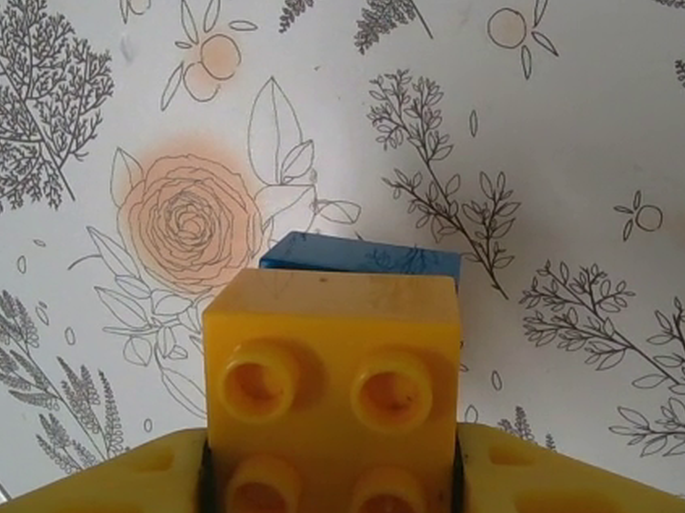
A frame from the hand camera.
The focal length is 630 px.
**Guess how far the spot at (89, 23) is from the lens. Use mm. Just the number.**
154

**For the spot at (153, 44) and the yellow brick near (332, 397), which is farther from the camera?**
spot at (153, 44)

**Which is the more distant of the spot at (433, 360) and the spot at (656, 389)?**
spot at (656, 389)

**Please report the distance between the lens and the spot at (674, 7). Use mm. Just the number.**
128

